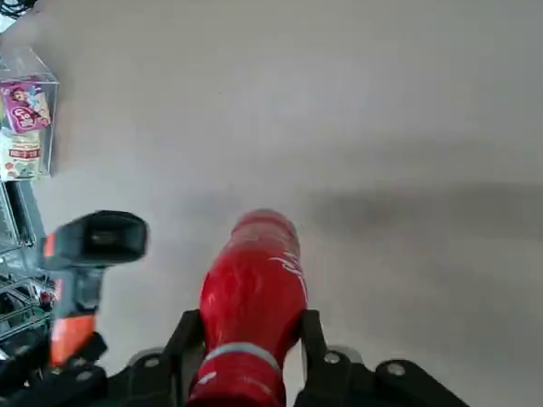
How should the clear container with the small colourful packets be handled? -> Lift it gently and keep it upright so the packets inside don't spill out.
checking depth order, the point at 234,139 or the point at 411,264 nearer the camera? Answer in a sentence. -> Comparing the point at 234,139 with the point at 411,264, the nearer to the camera is the point at 411,264.
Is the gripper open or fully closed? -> Partly open, around an object
what's the gap in depth from the point at 361,395 to the bottle located at 254,295
Answer in a sentence. -> Compared with the point at 361,395, the bottle located at 254,295 is farther from the lens by 4.6 centimetres.
How far back from the lens is the point at 325,58? Answer in a sentence. -> The range from the camera to the point at 325,58 is 44.5 centimetres.
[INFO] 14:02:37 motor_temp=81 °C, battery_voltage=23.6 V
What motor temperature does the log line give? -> 81 °C
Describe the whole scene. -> A black gripper at the bottom of the view has a red bottle between its jaws, above a plain grey surface. On the left are an orange and black tool that looks like a power drill, a clear container with small packets, and a wire or metal rack-like item. The right side of the surface is empty apart from a soft shadow.
